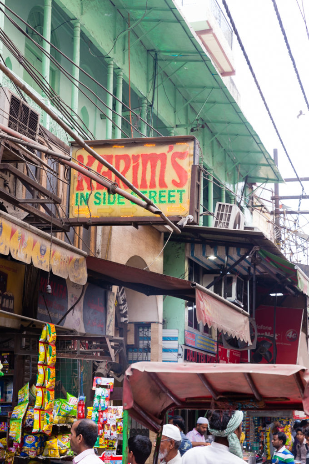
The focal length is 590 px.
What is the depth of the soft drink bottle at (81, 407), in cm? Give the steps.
Endpoints: (81, 395), (80, 419)
Actual size ≈ 29.3 cm
Size in the image = √((81 - 80)² + (419 - 395)²) = 24 px
Depth = focal length × actual size / size in the image = 590 × 29.3 / 24 = 720.3 cm
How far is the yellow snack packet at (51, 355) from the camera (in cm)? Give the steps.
Endpoints: (51, 344), (51, 366)
Actual size ≈ 25.8 cm
Size in the image = 366 - 344 = 22 px
Depth = focal length × actual size / size in the image = 590 × 25.8 / 22 = 691.9 cm
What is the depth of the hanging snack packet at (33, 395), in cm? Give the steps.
Endpoints: (33, 384), (32, 404)
Actual size ≈ 24.1 cm
Size in the image = √((33 - 32)² + (404 - 384)²) = 20 px
Depth = focal length × actual size / size in the image = 590 × 24.1 / 20 = 711.0 cm
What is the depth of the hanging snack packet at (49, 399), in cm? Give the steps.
Endpoints: (49, 389), (48, 411)
Actual size ≈ 25.3 cm
Size in the image = √((49 - 48)² + (411 - 389)²) = 22 px
Depth = focal length × actual size / size in the image = 590 × 25.3 / 22 = 678.5 cm
